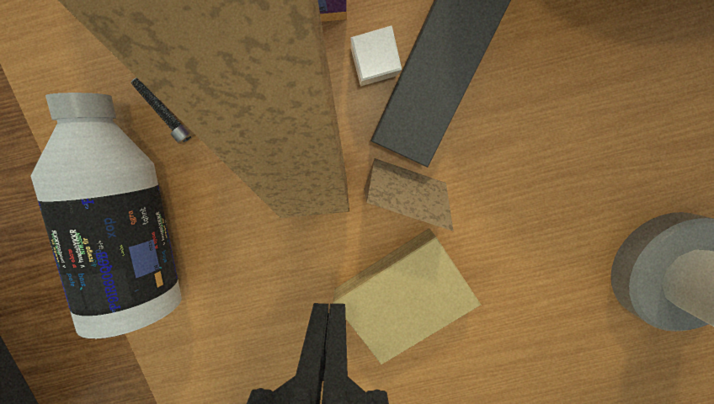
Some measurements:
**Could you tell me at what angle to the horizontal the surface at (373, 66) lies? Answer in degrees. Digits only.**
0

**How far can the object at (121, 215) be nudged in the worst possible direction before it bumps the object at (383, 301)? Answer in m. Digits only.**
0.107

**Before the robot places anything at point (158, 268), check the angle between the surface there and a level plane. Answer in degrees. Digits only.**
76

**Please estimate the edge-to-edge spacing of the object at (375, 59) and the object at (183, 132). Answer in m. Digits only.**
0.118

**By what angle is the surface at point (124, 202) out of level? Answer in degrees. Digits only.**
53

